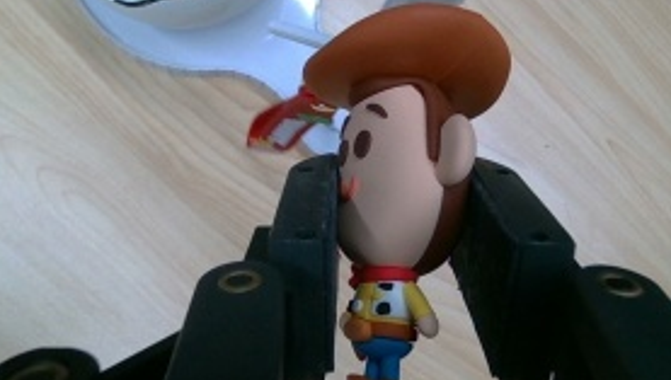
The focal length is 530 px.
**Question:** Camera distance of the cowboy figurine (cm)? Tell me briefly.
**Answer:** Depth: 9.3 centimetres.

**Question:** Tell me the distance between the camera and point (178, 257). In cm, please. Answer in a sentence.
**Answer:** It's about 34.4 centimetres away.

**Question:** Any idea how far point (480, 39) is from point (442, 325) (cm)? Tell me briefly.
**Answer:** About 30.8 centimetres, straight-line.

